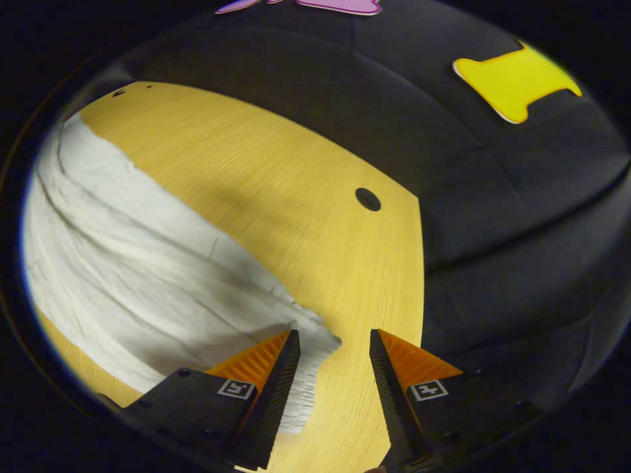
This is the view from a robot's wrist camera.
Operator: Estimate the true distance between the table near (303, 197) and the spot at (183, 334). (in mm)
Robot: 247 mm.
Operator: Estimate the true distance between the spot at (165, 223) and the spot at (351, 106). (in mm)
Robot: 398 mm.
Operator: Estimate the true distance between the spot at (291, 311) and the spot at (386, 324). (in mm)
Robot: 136 mm.
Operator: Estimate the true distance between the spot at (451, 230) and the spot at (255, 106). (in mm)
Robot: 599 mm.
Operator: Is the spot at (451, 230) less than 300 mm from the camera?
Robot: No.
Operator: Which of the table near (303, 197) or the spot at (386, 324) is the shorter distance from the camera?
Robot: The spot at (386, 324).
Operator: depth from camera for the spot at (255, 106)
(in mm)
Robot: 386 mm.
